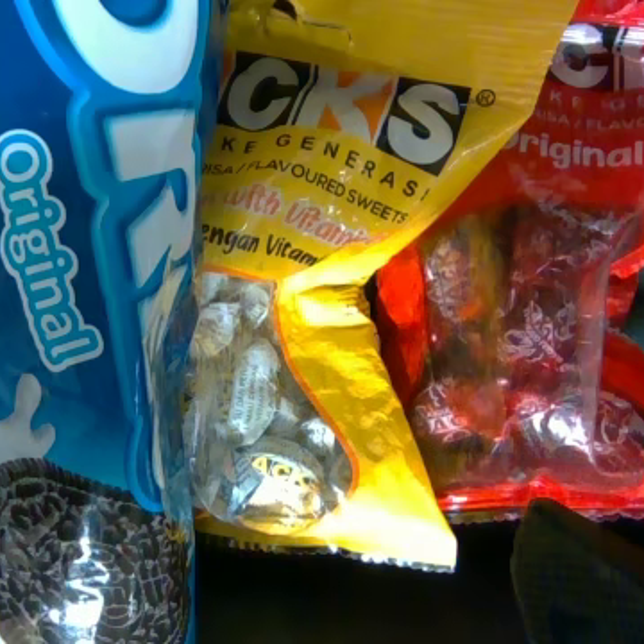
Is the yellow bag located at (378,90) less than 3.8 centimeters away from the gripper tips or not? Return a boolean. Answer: false
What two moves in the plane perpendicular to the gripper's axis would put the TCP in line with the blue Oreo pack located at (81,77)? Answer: 2.0 centimeters left; 6.8 centimeters up
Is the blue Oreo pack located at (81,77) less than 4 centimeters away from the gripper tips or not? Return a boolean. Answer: false
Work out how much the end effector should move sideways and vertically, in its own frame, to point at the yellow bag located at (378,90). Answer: 2.8 centimeters right; 6.3 centimeters up
